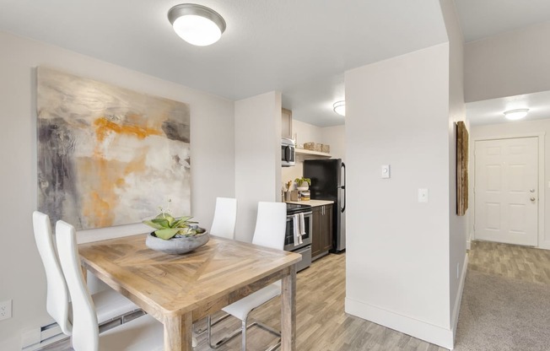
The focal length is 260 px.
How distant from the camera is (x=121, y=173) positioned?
7.95ft

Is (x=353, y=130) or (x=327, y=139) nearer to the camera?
(x=353, y=130)

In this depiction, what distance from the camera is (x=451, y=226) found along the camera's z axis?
6.80ft

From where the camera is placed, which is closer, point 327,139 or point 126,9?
point 126,9

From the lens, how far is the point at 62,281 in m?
1.45

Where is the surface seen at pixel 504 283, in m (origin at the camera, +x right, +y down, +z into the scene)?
(2.74, 1.28, 3.05)

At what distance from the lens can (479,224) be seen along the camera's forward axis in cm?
495

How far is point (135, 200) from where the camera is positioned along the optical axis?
2.51 m

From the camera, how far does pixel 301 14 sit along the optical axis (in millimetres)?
1660

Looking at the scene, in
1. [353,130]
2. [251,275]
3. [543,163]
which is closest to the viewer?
[251,275]

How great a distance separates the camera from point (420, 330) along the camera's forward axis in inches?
81.0

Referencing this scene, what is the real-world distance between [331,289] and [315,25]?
2.65 meters

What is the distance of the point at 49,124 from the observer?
2.01 meters

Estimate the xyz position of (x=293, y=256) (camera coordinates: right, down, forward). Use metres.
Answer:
(0.13, 0.55, 1.73)

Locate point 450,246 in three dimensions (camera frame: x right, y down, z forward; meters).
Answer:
(1.38, 0.56, 2.01)

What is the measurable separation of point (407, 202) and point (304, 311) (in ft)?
4.58

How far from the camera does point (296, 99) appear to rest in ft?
11.5

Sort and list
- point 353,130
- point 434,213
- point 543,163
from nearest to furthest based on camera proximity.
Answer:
point 434,213, point 353,130, point 543,163

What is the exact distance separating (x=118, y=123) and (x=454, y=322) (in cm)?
338

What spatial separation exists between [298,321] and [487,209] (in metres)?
4.66

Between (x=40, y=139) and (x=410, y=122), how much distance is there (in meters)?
2.96

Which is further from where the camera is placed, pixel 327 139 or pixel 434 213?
pixel 327 139

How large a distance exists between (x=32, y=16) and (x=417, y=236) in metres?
3.23
